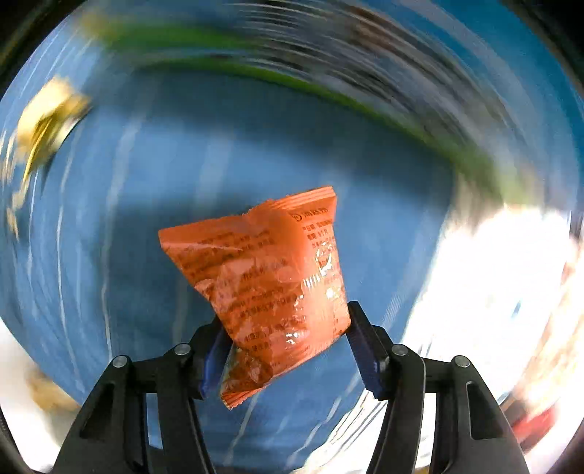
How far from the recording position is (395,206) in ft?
0.407

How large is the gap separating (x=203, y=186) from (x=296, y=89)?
3.04 inches

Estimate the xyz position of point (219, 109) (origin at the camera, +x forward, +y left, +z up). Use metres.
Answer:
(0.107, 0.041, 0.079)

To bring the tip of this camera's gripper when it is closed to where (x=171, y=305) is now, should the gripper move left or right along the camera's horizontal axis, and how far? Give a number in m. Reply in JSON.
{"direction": "left", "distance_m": 0.080}

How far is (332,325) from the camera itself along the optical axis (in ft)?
0.272

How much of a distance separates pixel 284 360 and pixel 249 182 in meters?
0.090

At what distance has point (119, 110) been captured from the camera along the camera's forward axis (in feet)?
0.330

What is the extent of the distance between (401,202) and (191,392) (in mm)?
141

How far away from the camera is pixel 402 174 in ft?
0.393

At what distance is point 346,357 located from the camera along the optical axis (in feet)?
0.479

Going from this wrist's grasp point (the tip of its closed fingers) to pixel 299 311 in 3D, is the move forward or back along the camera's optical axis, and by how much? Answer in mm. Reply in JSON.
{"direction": "back", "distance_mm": 57}

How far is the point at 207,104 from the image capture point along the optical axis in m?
0.106

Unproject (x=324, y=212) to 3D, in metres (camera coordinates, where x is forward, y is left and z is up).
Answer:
(0.084, -0.013, 0.013)

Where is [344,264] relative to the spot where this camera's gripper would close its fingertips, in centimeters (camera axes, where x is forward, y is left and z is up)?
(0.1, -3.1, 2.6)

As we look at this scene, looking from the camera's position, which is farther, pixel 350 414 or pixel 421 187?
pixel 350 414

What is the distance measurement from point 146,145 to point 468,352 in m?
0.325

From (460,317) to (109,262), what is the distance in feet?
0.923

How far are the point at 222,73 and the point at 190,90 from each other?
0.022m

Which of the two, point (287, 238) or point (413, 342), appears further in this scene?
point (413, 342)

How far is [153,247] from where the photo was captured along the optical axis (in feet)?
0.402

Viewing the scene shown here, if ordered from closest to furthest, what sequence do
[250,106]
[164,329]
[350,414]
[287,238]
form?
[287,238] < [250,106] < [164,329] < [350,414]

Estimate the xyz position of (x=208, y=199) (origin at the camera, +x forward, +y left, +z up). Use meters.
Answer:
(0.118, 0.046, 0.027)

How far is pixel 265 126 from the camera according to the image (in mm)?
111

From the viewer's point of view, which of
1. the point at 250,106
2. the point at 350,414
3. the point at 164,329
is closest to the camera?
the point at 250,106

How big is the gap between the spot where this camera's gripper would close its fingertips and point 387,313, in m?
0.067

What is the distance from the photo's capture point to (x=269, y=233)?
0.072m
